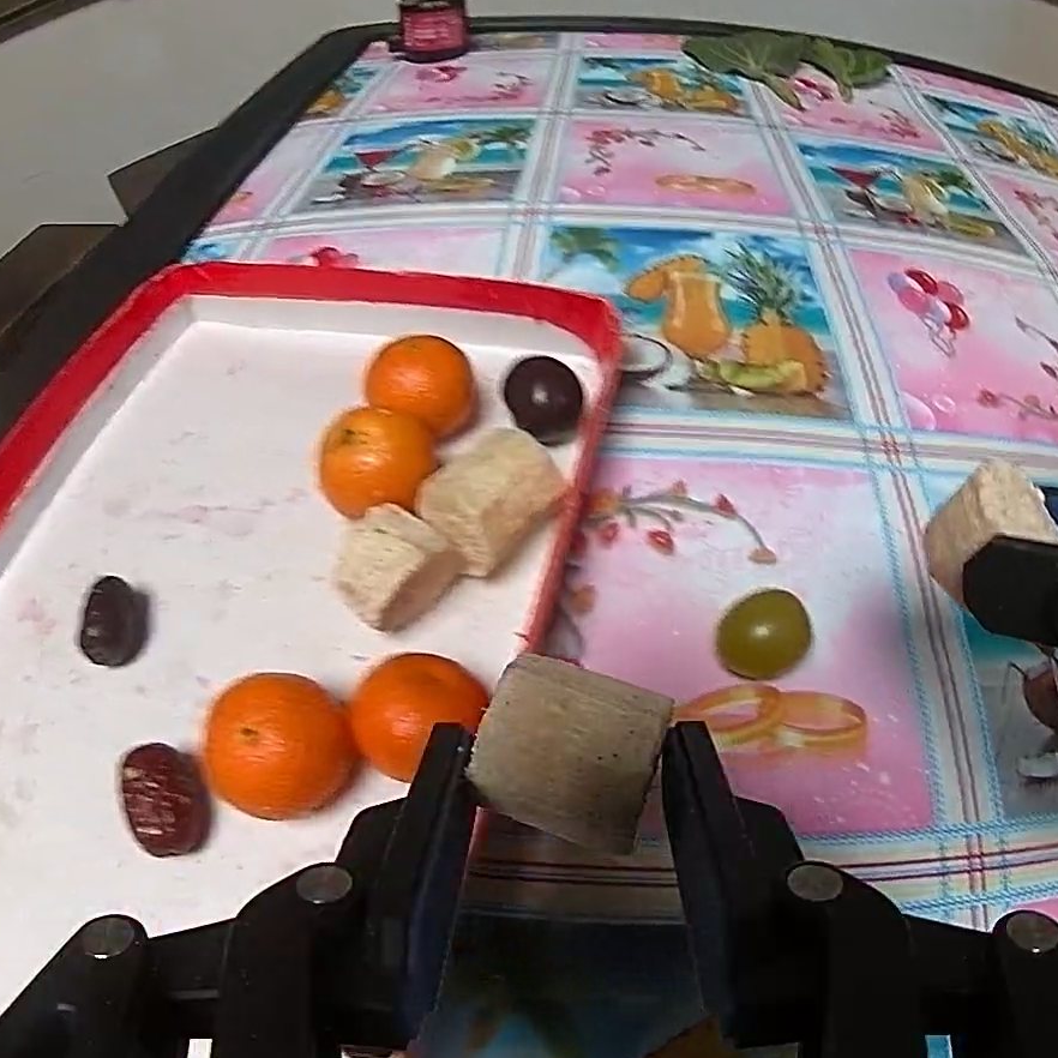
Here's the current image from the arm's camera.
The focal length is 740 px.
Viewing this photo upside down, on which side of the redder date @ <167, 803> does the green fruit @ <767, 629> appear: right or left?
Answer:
left
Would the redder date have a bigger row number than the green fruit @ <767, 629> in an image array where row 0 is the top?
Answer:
yes
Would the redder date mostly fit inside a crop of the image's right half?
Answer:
no
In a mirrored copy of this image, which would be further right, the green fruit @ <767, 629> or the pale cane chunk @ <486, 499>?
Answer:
the pale cane chunk
